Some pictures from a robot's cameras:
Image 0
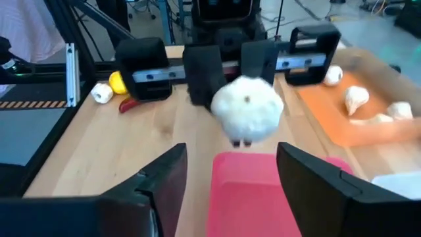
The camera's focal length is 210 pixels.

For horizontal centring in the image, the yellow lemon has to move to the right.
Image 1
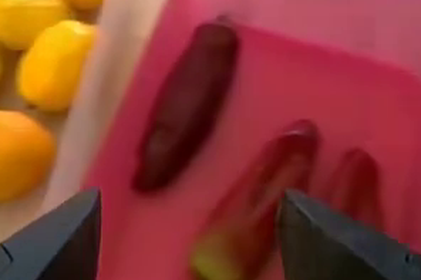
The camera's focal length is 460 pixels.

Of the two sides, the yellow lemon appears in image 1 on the left.
